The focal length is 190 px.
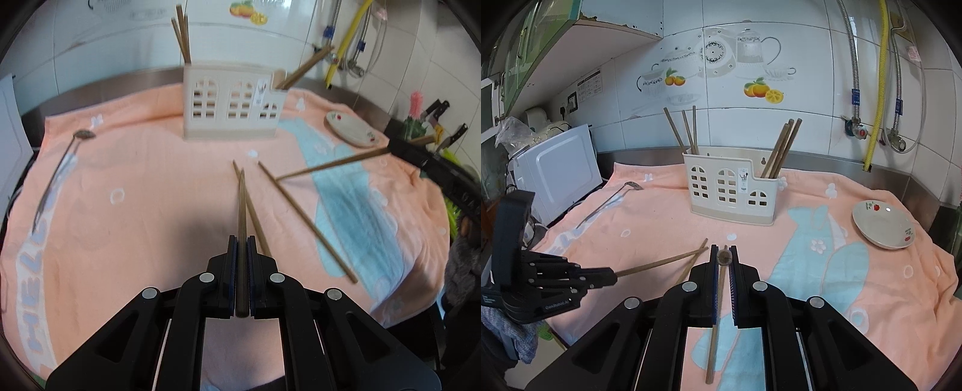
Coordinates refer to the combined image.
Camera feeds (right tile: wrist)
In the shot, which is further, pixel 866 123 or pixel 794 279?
pixel 866 123

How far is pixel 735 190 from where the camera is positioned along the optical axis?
1.170ft

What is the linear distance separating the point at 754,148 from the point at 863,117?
319 mm

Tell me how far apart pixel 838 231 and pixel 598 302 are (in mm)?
486

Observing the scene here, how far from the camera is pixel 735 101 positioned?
16.58 inches

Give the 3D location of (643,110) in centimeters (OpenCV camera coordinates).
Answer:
(-24.5, -29.8, 49.2)

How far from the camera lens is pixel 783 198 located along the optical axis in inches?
18.17

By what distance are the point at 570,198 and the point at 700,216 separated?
0.463 metres

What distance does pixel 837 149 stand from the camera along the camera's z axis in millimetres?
407

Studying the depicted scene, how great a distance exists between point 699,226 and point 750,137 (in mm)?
267

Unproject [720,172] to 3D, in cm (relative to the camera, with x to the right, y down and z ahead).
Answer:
(0.0, -6.1, 34.5)

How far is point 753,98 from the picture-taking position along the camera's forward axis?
0.404 metres

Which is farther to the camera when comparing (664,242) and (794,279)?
(664,242)

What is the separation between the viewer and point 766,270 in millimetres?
284

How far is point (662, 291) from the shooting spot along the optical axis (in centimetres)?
25.5

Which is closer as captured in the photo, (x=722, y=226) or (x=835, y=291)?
(x=835, y=291)

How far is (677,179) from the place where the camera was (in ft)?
1.719

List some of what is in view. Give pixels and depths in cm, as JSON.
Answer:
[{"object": "cream utensil holder", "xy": [731, 189], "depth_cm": 35.8}]
